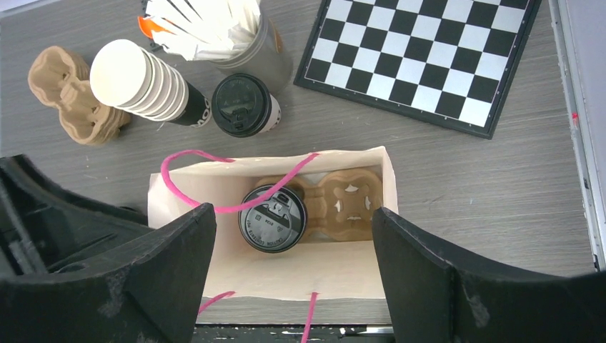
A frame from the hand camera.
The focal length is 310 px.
Of the spot at (326,277) and the spot at (365,181), the one with the larger depth is the spot at (365,181).
The spot at (254,282) and the spot at (312,111) differ in depth, and the closer of them is the spot at (254,282).
The spot at (347,37) appears at a camera distance of 19.9 inches.
